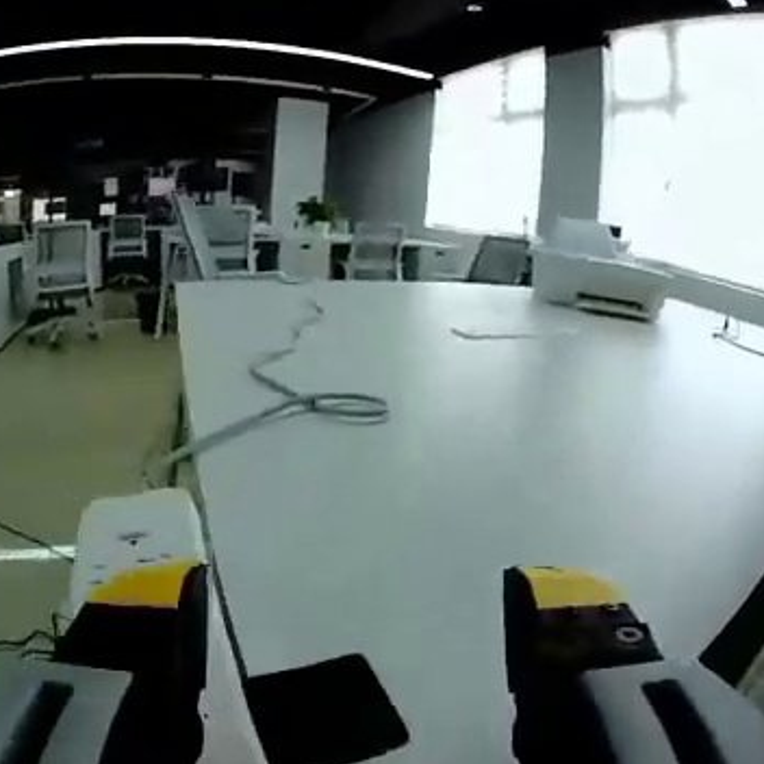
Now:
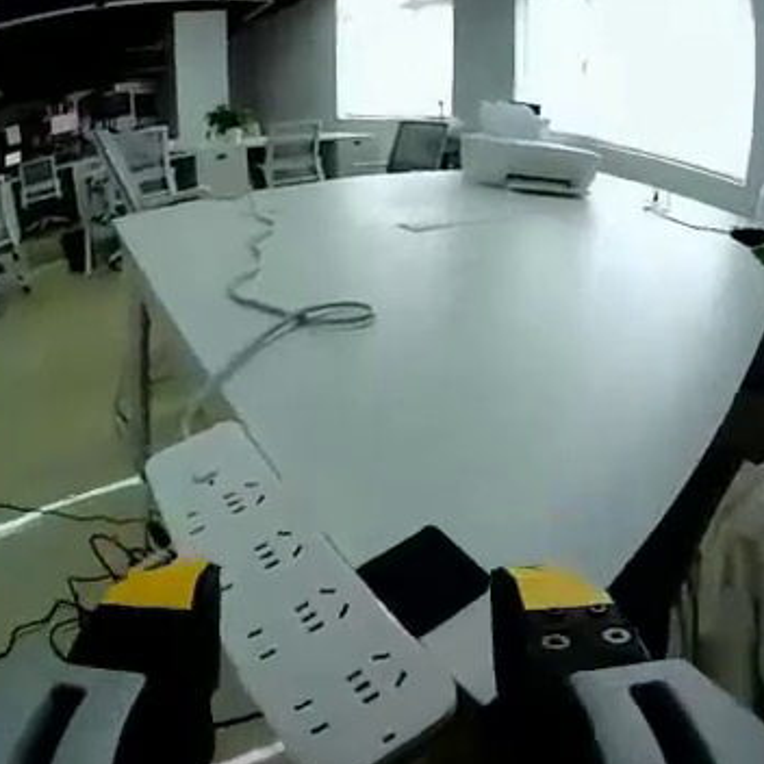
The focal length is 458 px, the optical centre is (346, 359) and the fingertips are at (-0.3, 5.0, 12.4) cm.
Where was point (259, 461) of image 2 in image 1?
[195, 537]
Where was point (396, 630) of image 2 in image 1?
[253, 759]
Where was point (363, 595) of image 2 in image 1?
[232, 709]
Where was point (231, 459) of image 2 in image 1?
[163, 525]
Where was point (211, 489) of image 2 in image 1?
[130, 549]
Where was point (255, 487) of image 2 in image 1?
[174, 559]
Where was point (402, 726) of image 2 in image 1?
out of view
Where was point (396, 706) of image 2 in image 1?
out of view
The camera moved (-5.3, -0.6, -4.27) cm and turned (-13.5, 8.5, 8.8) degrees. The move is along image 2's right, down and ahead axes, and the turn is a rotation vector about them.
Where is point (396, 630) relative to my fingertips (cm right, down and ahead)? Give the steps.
Match in image 1: (253, 759)
Lens distortion: too large to triangulate
Depth by eye ≈ 17.5 cm
Right of the camera ≈ 2.2 cm
Down from the camera ≈ 11.9 cm
Offset = (right, down, depth) − fingertips = (2.2, 11.9, 17.5) − (-0.3, 5.0, 12.4) = (2.5, 6.9, 5.1) cm
Is that point where the fingertips would close? no
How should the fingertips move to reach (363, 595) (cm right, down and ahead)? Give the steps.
Match in image 1: (232, 709)
Lens distortion: too large to triangulate
Depth by eye ≈ 19.3 cm
Right of the camera ≈ 0.8 cm
Down from the camera ≈ 11.0 cm
Offset = (right, down, depth) − fingertips = (0.8, 11.0, 19.3) − (-0.3, 5.0, 12.4) = (1.1, 6.0, 6.9) cm
Is that point where the fingertips would close? no
